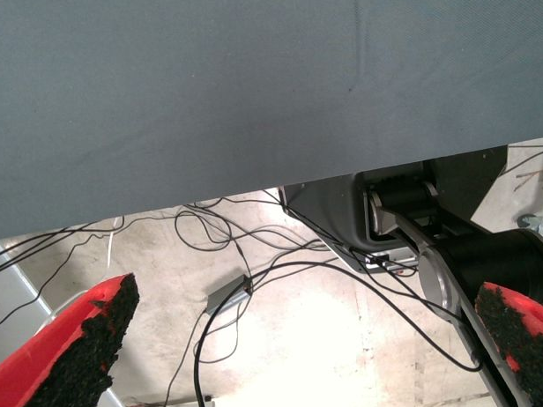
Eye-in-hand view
Operator: whether the spot at (136, 165) is farther from the viewer than the spot at (316, 18)
Robot: Yes.
Operator: Which is more close to camera, the spot at (383, 236) or the spot at (395, 374)?
Robot: The spot at (383, 236).
Operator: Give me the direct distance from the spot at (383, 236) to the spot at (136, 165). Give it in inches.
Robot: Approximately 34.7 inches.
Operator: I want to know how far the spot at (513, 19) is from the camera. Give it in inches.
Robot: Approximately 9.3 inches.
